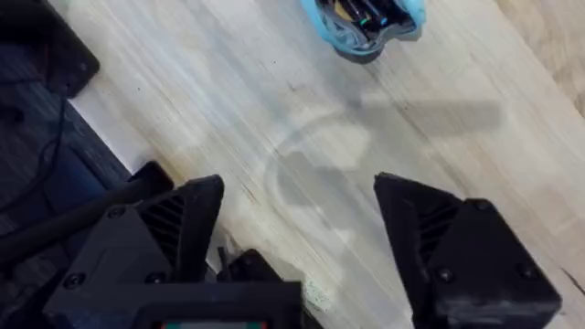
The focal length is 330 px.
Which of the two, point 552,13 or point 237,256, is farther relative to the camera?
point 237,256

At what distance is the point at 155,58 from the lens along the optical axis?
15.92 inches

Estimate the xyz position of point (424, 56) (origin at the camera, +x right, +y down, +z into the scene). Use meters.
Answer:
(0.135, -0.109, 0.353)

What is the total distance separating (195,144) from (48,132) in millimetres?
1341

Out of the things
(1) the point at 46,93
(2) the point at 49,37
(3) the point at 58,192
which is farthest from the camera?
(3) the point at 58,192

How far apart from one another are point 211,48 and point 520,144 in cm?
35.8

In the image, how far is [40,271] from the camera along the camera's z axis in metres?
1.608

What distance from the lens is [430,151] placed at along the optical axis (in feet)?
1.220

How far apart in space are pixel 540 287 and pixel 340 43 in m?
0.242

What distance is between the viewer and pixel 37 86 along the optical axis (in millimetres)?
1356

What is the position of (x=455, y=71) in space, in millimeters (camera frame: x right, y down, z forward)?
(167, -92, 351)

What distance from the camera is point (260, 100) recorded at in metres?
0.393

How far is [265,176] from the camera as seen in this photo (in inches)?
16.20

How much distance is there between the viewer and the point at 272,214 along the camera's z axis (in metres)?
0.420

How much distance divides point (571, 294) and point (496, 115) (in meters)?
0.224

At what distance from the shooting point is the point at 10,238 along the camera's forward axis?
25.4cm

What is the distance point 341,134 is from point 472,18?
0.177 meters

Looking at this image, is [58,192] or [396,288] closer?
[396,288]

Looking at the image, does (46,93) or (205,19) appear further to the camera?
(46,93)

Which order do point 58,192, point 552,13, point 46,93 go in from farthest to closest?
point 58,192 → point 46,93 → point 552,13

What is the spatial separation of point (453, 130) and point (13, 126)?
1734 mm

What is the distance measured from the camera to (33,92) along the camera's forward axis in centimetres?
136.5

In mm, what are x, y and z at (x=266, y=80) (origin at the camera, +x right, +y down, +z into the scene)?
(-35, -91, 387)
